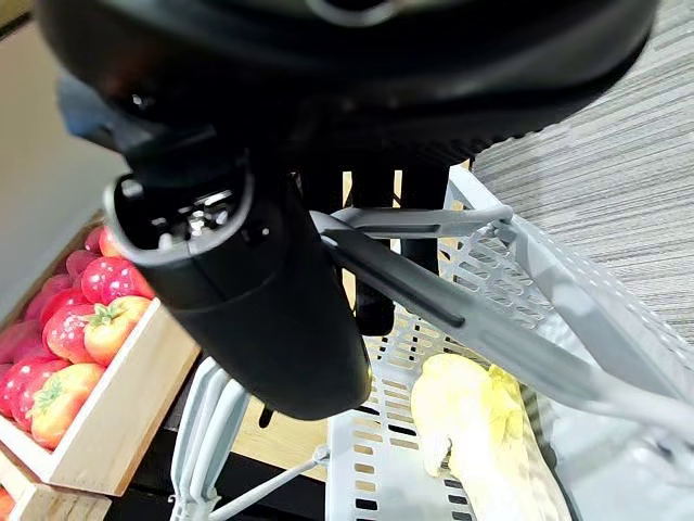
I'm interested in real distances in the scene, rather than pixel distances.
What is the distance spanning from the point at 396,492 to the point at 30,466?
0.299 meters

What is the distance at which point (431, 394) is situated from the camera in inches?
12.17

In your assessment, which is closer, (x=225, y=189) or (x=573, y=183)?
(x=225, y=189)

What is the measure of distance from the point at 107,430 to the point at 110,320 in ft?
0.324

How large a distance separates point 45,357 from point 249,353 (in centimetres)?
49.3

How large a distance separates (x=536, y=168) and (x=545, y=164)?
25 millimetres

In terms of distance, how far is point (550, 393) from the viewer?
3.35 inches

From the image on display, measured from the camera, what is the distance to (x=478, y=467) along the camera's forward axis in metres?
0.266

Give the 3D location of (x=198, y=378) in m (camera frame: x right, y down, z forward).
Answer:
(-0.062, 0.046, 0.138)

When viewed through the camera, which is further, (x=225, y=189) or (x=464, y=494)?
(x=464, y=494)

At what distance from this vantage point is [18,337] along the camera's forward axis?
528 mm

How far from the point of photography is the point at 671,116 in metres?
0.747

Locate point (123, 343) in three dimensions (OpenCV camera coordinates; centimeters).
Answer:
(-20.9, 7.0, 30.8)

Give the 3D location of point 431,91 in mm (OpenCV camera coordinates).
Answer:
(12, -25, 46)

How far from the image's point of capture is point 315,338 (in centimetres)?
6.5

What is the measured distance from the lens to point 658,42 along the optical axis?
2.902 feet

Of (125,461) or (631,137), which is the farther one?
(631,137)

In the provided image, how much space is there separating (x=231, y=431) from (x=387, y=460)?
0.183 metres

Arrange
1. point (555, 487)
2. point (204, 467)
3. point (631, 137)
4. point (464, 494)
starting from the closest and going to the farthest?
point (204, 467), point (555, 487), point (464, 494), point (631, 137)

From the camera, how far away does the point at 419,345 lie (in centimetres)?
34.5

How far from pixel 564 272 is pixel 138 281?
0.378 meters

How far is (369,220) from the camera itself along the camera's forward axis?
97 millimetres

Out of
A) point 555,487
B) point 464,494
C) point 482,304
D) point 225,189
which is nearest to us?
point 225,189
